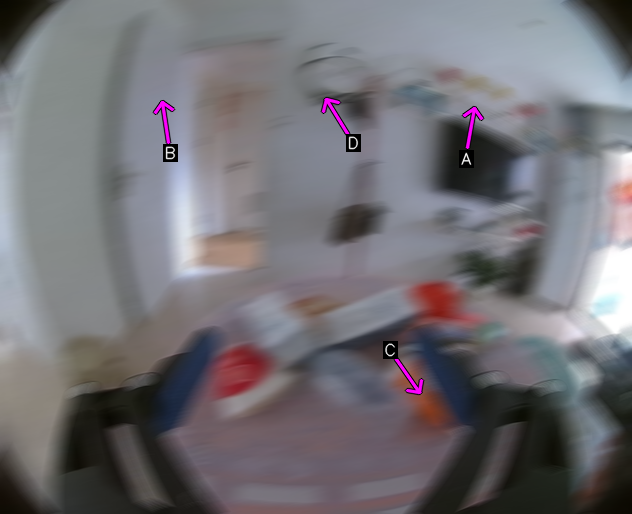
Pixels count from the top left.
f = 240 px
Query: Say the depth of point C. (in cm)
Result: About 21.4 cm
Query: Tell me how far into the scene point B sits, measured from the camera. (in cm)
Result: About 118.1 cm
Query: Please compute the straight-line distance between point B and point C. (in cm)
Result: About 198.9 cm
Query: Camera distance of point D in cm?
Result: About 147.3 cm
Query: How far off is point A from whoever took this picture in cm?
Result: About 139.6 cm
